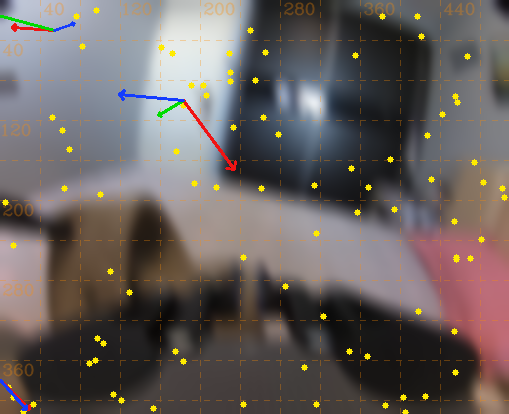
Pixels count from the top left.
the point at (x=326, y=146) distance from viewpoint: 200 centimeters
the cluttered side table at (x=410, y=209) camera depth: 127 centimeters
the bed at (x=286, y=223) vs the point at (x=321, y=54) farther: The point at (x=321, y=54)
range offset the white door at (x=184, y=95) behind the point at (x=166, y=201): 116 centimeters
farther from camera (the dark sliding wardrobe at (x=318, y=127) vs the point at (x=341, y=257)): The dark sliding wardrobe at (x=318, y=127)
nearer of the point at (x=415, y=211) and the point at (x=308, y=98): The point at (x=415, y=211)
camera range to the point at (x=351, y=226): 102 centimeters
